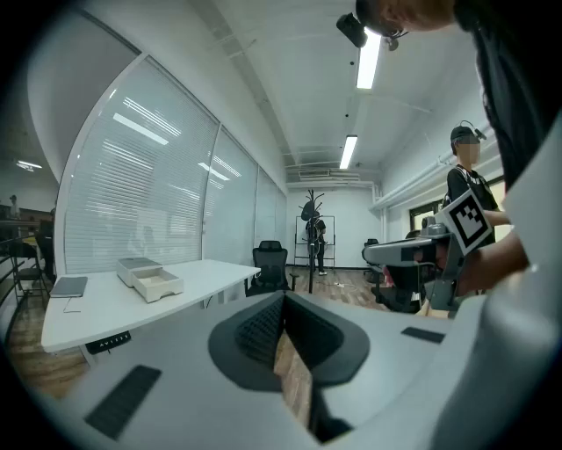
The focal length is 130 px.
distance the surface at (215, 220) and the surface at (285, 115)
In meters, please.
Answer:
Approx. 2.359 meters.
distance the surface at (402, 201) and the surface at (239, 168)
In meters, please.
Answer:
Approx. 3.513 meters.
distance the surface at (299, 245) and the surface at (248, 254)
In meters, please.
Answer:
Approx. 2.119 meters.
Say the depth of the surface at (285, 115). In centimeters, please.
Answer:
Approx. 213.8 centimeters.
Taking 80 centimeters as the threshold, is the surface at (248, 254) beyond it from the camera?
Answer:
Yes.
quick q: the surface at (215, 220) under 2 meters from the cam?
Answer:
Yes.
